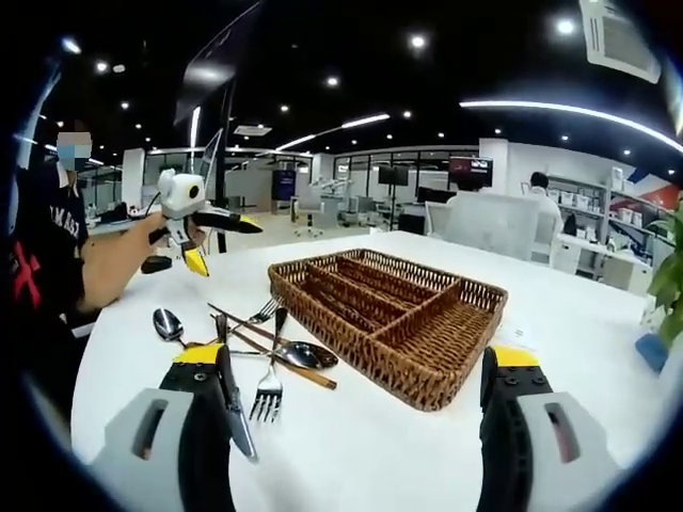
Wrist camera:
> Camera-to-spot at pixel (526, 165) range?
3.511 m
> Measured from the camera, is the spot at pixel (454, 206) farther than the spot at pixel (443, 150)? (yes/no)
no
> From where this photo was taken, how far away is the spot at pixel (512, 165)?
3.776 m
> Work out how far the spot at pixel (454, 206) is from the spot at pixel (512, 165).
4.319 m
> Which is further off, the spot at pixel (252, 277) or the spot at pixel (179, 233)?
the spot at pixel (252, 277)
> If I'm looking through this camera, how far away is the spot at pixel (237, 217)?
0.367 m
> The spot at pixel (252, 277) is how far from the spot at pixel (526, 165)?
5.275 m
